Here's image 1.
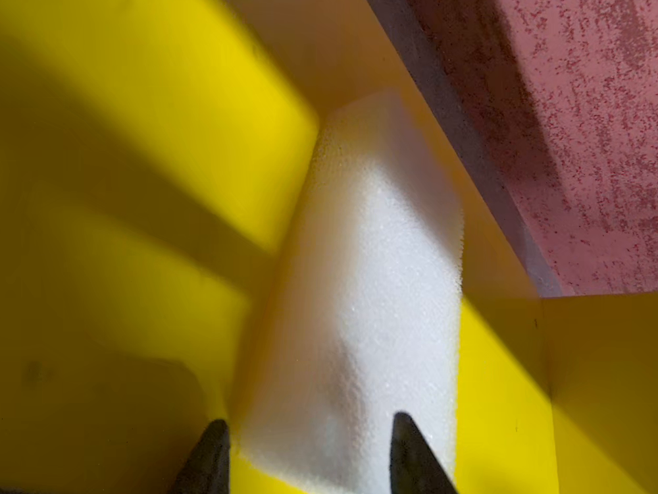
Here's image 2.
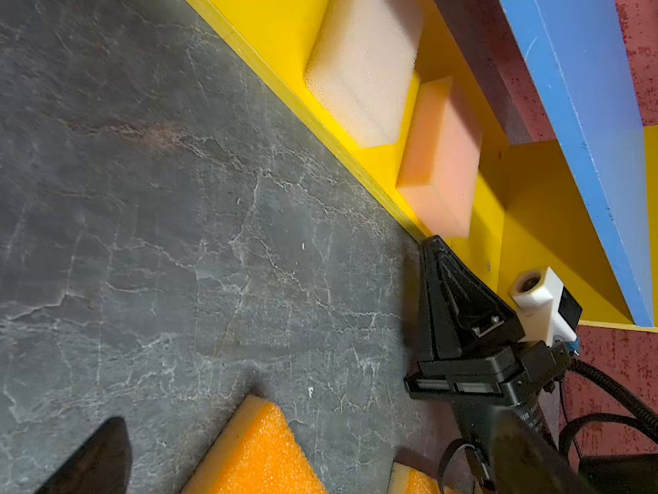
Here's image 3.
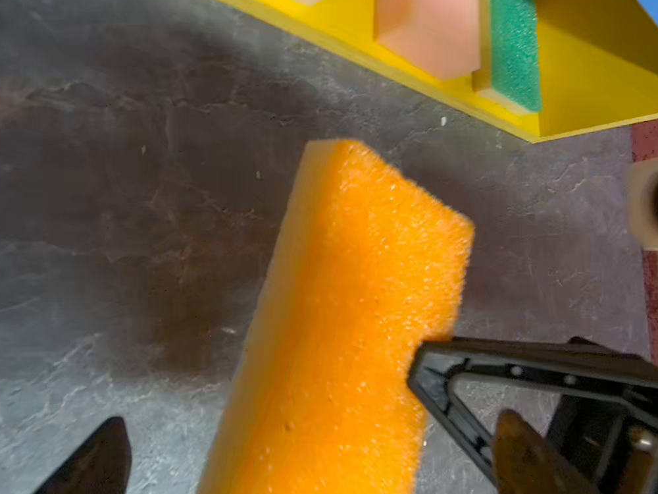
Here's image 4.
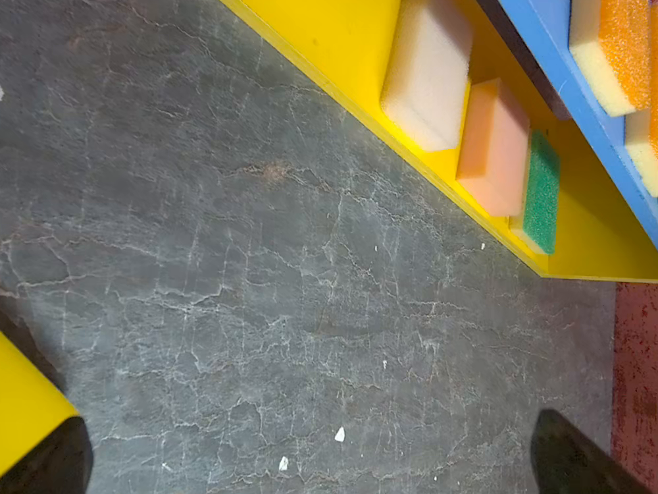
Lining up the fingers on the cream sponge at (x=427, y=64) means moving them 4 in right and 0 in up.
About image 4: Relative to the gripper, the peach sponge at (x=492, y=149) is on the right.
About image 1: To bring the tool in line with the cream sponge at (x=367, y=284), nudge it right.
